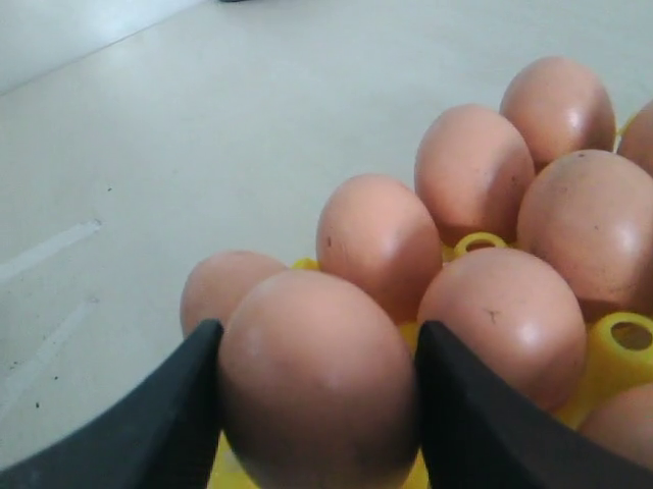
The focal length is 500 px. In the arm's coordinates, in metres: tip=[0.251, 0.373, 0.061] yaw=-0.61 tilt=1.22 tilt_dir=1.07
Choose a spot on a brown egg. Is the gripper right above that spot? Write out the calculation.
Brown egg: at (317, 381)
Going straight down, the gripper lands at: (322, 356)
Gap right in the picture ≈ 0.006 m
Gap up in the picture ≈ -0.020 m
Picture right, in the arm's axes = (cos(yaw), sin(yaw)) = (cos(-0.61), sin(-0.61)) = (0.820, -0.573)
Picture up, in the arm's axes = (-sin(yaw), cos(yaw)) = (0.573, 0.820)
Move = gap right × picture right + gap up × picture up = 0.006 × (0.820, -0.573) + (-0.020) × (0.573, 0.820) = (-0.007, -0.020) m
Goal = tip + move = (0.251, 0.373) + (-0.007, -0.020) = (0.244, 0.353) m
Length of the move = √((-0.007)² + (-0.020)²) = 0.021 m
Lined up (within 0.02 m)? 0.021 ≥ 0.02, so no
